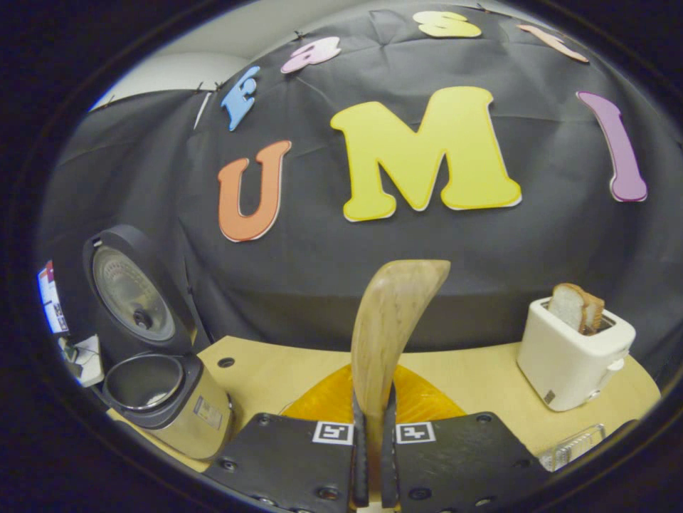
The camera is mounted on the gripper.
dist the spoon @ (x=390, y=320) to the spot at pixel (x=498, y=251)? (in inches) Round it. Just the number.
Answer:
15
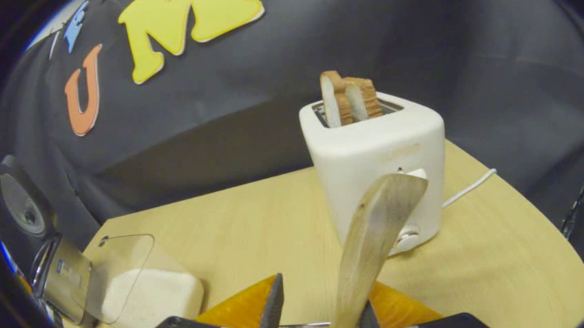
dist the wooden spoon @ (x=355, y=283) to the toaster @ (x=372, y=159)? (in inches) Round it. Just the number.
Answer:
4
